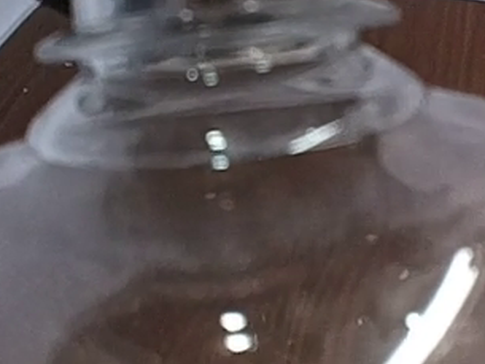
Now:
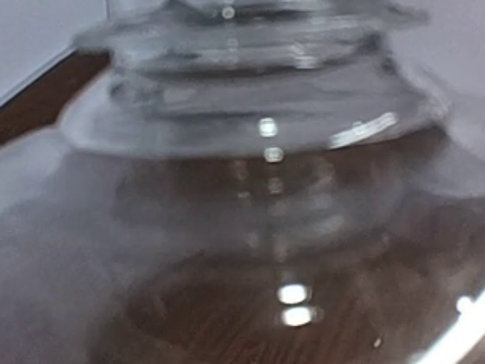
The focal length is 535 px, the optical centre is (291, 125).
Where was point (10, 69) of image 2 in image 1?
out of view
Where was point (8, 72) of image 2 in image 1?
out of view
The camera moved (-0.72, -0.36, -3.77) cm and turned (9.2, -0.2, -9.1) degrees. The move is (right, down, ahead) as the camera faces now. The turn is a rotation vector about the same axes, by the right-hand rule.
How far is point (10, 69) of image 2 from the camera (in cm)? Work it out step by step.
Match in image 1: out of view, so can't triangulate
Estimated depth ≈ 66.5 cm
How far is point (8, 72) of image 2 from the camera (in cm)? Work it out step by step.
Match in image 1: out of view, so can't triangulate
Estimated depth ≈ 66.3 cm
